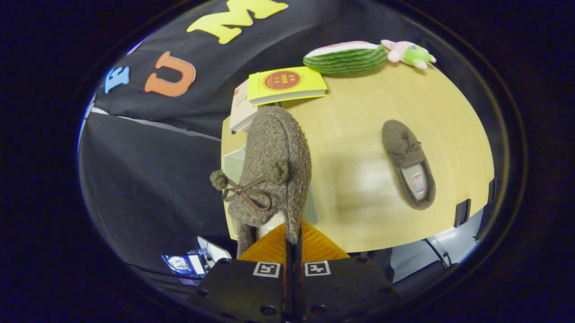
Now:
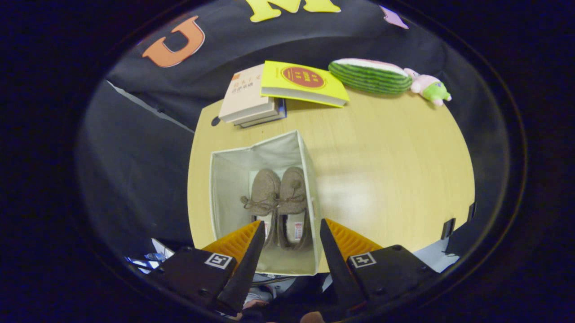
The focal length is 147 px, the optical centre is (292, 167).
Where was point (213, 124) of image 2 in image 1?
[232, 132]
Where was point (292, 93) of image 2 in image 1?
[274, 97]
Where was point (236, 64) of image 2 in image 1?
[233, 80]
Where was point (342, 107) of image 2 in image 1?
[324, 96]
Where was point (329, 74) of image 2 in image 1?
[307, 68]
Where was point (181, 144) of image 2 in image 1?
[214, 152]
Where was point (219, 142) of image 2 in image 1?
[239, 146]
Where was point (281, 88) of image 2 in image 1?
[264, 97]
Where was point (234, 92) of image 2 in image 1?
[236, 106]
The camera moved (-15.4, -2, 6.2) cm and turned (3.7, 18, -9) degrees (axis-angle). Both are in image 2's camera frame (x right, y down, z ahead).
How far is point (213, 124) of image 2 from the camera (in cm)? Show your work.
Match in image 1: (232, 132)
Lens distortion: too large to triangulate
Depth ≈ 56.9 cm
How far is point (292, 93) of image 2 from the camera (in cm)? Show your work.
Match in image 1: (274, 97)
Lens distortion: too large to triangulate
Depth ≈ 35.8 cm
